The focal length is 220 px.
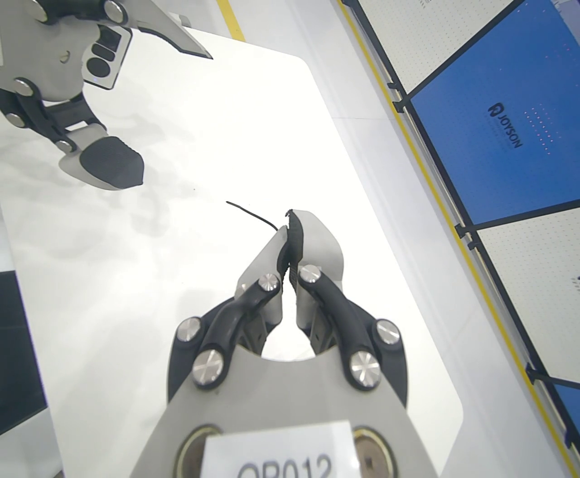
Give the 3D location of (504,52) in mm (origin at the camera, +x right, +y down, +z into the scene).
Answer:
(1540, -1277, 1494)

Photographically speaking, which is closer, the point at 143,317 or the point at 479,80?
the point at 143,317

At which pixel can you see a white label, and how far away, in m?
(281, 453), 0.044 m

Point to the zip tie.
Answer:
(253, 215)

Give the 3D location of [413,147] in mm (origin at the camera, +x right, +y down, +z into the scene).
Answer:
(1194, -791, 2045)

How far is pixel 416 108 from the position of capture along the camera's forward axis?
203.6cm

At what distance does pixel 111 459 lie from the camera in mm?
197

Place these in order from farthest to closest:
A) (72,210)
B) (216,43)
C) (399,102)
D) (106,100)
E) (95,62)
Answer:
(399,102)
(216,43)
(106,100)
(72,210)
(95,62)

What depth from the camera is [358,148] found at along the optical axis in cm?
169.9

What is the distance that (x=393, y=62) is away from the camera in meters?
2.089

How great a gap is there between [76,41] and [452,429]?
77.8cm

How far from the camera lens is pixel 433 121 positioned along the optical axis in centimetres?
195.1

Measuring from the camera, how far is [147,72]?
33.7 centimetres

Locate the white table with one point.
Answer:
(362, 254)

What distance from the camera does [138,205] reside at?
276 millimetres

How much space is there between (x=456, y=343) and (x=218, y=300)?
200.5 cm

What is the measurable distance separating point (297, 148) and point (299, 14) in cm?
221.5

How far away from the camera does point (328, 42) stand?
192.3cm

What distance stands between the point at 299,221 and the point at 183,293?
0.240 meters

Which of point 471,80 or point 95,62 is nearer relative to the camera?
point 95,62
